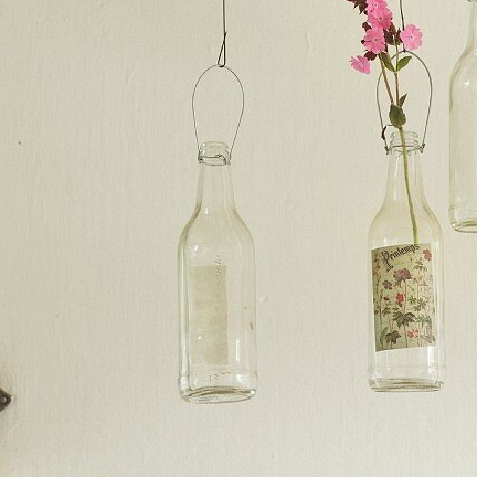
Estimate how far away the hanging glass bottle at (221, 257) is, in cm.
238.0
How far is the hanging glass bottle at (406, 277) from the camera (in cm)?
233.6
